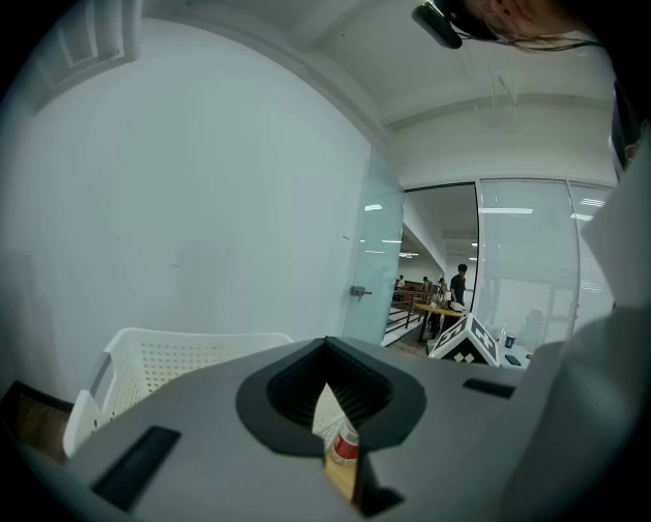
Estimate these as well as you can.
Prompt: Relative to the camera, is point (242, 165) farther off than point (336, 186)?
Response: No.

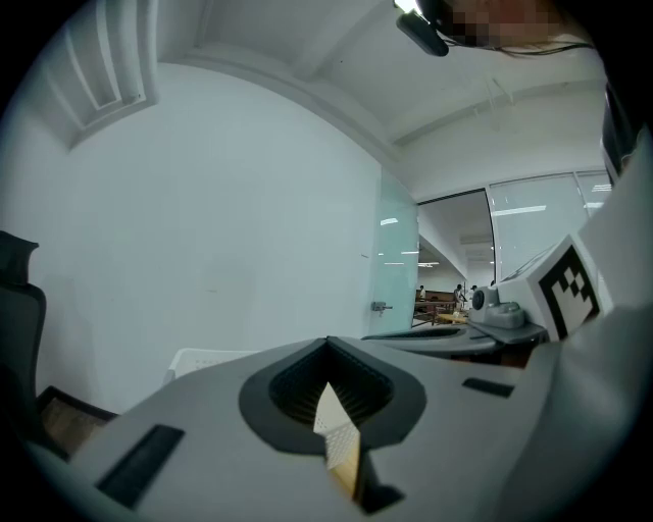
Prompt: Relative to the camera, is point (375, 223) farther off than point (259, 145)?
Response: Yes.

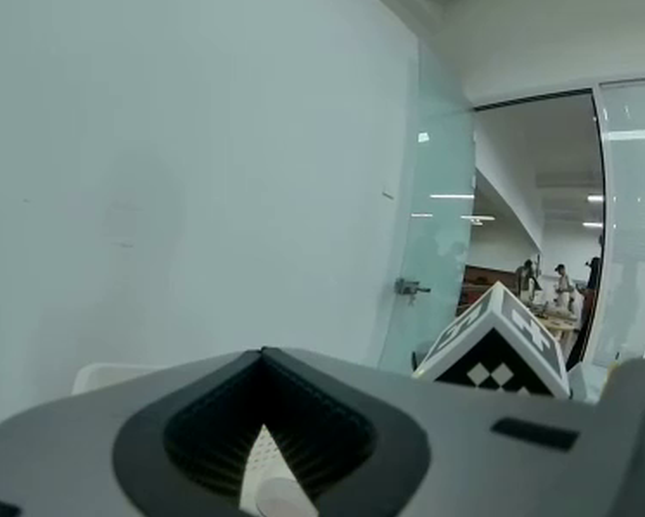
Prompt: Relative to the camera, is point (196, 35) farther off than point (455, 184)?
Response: No.

